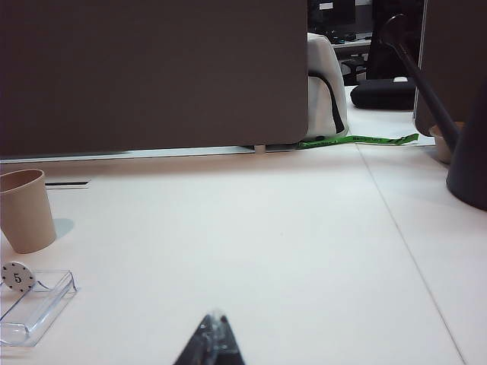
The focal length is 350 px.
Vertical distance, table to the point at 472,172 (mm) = 43
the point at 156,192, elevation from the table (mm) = 0
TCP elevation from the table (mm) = 173
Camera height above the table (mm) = 245
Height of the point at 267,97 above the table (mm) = 117
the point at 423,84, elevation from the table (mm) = 130
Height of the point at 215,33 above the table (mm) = 238
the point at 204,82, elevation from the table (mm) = 154
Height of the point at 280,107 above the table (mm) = 97
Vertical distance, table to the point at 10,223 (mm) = 48
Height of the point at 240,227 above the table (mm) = 0
